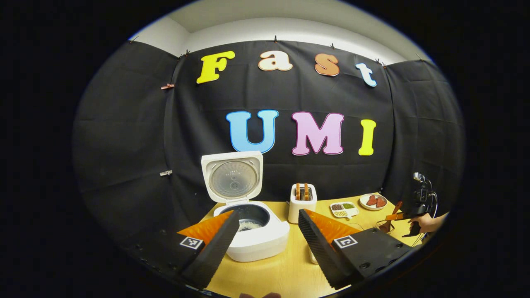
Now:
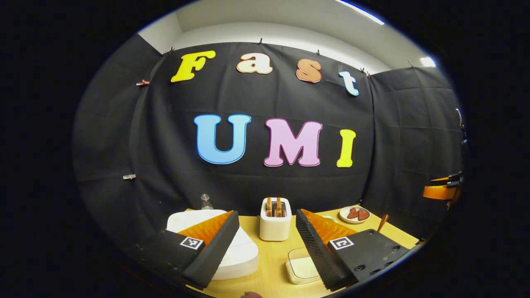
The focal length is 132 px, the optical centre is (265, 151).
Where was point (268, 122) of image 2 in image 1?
[294, 116]
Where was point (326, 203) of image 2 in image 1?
[349, 189]
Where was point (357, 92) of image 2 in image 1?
[374, 83]
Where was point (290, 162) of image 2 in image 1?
[316, 151]
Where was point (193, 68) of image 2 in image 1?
[217, 68]
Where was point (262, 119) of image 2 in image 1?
[288, 113]
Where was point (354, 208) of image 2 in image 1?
[373, 195]
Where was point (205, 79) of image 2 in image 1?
[231, 78]
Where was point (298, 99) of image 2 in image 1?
[320, 93]
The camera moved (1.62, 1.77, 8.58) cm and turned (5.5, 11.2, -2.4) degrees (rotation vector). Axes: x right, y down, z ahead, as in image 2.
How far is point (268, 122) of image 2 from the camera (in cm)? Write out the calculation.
Match in image 1: (294, 116)
Lens distortion: too large to triangulate
Depth ≈ 71.9 cm
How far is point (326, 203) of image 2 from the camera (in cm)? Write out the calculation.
Match in image 1: (349, 189)
Lens distortion: too large to triangulate
Depth ≈ 78.4 cm
